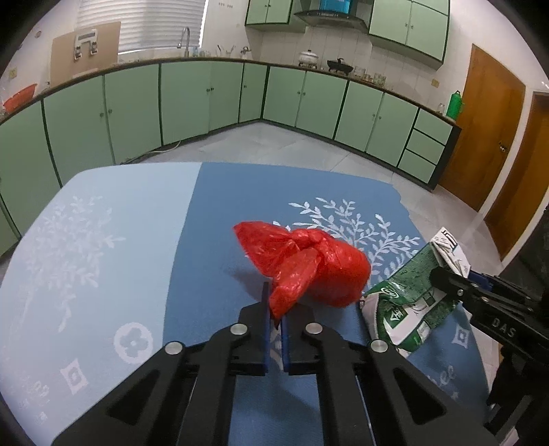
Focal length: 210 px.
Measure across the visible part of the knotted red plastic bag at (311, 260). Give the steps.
True span ≈ 6.4 cm
Edges: (259, 271), (360, 251)
Span in the image = √((360 - 259)² + (271 - 251)²) = 103 px
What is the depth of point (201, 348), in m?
0.069
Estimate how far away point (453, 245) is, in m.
0.140
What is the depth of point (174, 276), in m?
0.153
